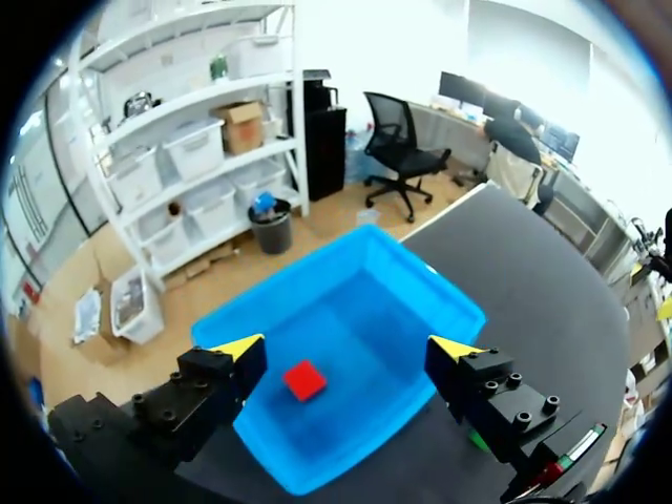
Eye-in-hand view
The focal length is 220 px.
How much further away from here is the blue box at pixel (362, 245) than point (260, 393)? No need to be exact. Reply in plain English. Answer: About 0.08m.
How far is point (363, 161) from where the picture was taken? No need to be exact. Reply in plain English. Answer: Close to 1.73m.
Say the depth of point (289, 302). No need to be exact. Reply in plain English. Answer: 0.23m.
